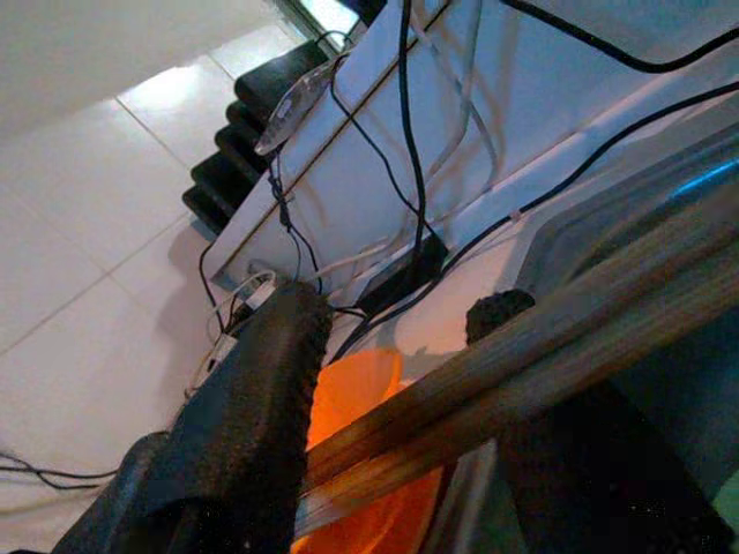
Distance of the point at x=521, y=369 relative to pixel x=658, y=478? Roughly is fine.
Estimated: 0.02 metres.
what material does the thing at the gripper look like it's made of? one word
Wood
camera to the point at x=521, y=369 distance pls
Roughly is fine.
About 0.07 metres from the camera.
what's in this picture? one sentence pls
A tilted wrist-camera view of black gripper fingers by a long, wood-look object, with something bright orange behind it, loose cables around a white surface, and a pale tiled floor.
